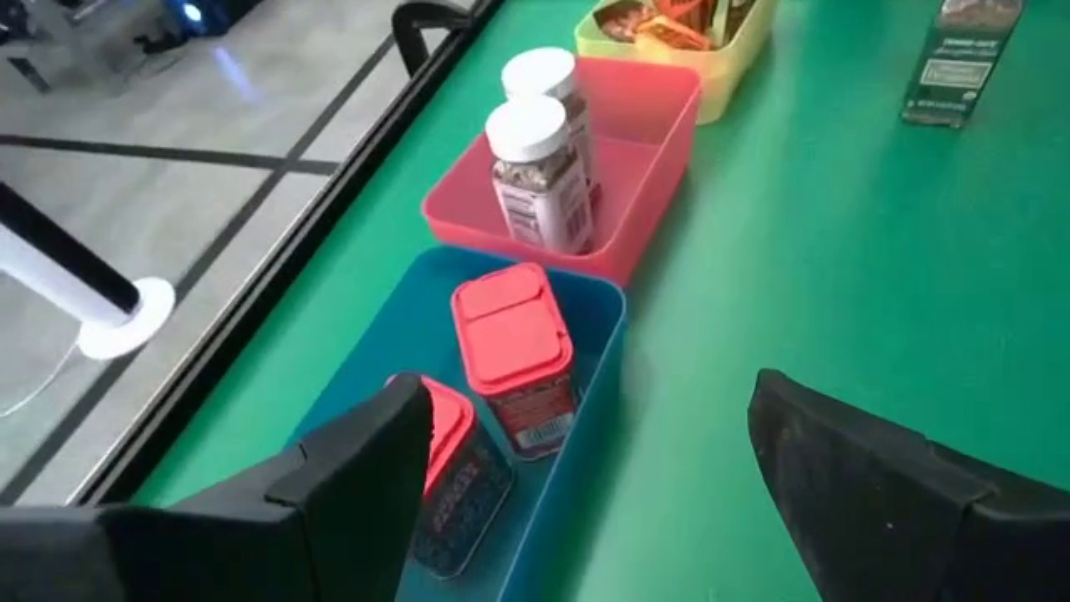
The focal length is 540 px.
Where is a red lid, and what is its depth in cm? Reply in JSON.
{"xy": [507, 315], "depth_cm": 26.3}
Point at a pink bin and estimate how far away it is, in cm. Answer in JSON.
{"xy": [644, 94], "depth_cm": 42.5}
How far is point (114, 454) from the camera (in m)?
0.345
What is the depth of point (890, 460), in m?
0.069
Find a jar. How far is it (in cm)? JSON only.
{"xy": [537, 169], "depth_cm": 30.9}
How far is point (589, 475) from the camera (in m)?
0.297
